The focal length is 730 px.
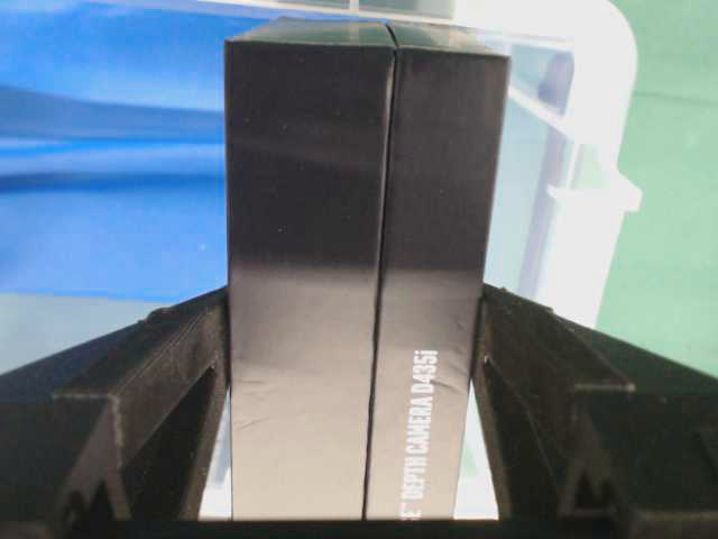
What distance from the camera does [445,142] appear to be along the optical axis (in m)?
0.125

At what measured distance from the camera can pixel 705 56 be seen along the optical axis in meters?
0.372

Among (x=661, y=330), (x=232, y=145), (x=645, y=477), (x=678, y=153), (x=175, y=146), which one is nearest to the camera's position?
(x=645, y=477)

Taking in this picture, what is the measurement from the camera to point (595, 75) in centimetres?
22.0

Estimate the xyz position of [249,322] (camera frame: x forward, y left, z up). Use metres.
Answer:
(0.140, 0.020, -0.008)

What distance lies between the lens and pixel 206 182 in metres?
0.362

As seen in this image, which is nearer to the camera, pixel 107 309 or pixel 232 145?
pixel 232 145

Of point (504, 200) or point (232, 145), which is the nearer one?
point (232, 145)

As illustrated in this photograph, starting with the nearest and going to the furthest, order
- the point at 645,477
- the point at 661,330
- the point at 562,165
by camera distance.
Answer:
the point at 645,477
the point at 562,165
the point at 661,330

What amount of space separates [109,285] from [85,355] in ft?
0.924

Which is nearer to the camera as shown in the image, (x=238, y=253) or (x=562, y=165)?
(x=238, y=253)

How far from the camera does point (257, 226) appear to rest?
13.2cm

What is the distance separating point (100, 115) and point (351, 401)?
0.252 metres

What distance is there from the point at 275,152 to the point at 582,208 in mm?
136

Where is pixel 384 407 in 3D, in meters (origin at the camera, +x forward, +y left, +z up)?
(0.152, -0.006, -0.027)

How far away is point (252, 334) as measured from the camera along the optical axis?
0.464ft

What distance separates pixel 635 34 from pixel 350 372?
0.299 meters

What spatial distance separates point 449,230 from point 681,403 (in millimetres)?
55

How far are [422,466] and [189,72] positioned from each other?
247 mm

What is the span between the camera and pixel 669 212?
402mm

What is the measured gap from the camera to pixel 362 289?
138 millimetres

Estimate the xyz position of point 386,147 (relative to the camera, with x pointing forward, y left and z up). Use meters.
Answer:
(0.125, -0.006, 0.023)

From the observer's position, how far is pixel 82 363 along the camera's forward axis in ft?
0.345
